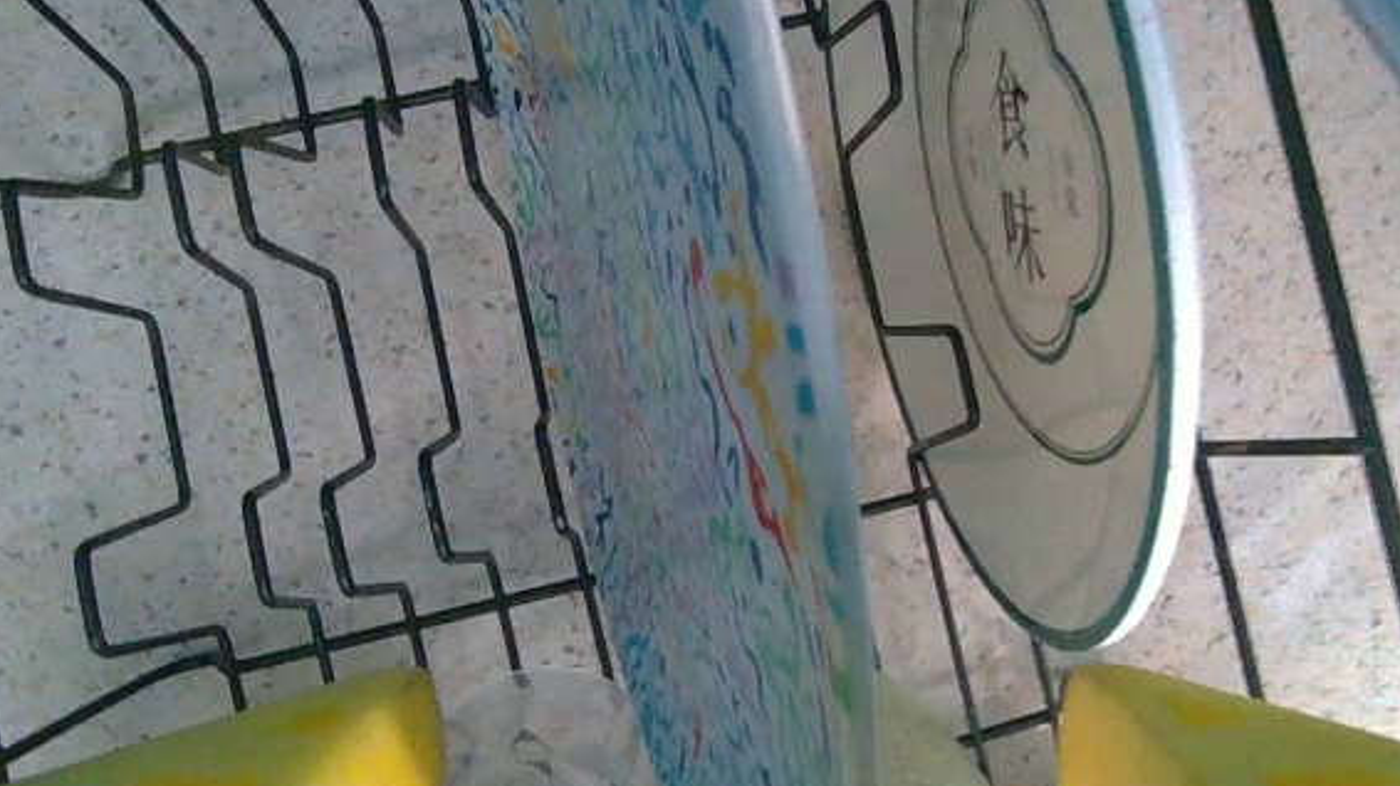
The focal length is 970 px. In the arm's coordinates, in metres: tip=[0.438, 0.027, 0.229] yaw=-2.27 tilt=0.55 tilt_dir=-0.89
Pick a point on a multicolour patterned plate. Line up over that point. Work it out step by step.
Multicolour patterned plate: at (683, 374)
Spot straight below the gripper: (717, 635)
Offset right in the image ≈ -0.004 m
Offset up in the image ≈ 0.036 m
Image right, in the arm's axes = (cos(yaw), sin(yaw)) = (cos(-2.27), sin(-2.27)) = (-0.644, -0.765)
Image up, in the arm's axes = (-sin(yaw), cos(yaw)) = (0.765, -0.644)
Move = offset right × image right + offset up × image up = -0.004 × (-0.644, -0.765) + 0.036 × (0.765, -0.644) = (0.030, -0.020) m
Target = tip + move = (0.438, 0.027) + (0.030, -0.020) = (0.468, 0.007) m
Length of the move = √(0.030² + (-0.020)²) = 0.036 m
Lined up before the move (within 0.02 m)? 0.036 ≥ 0.02, so no
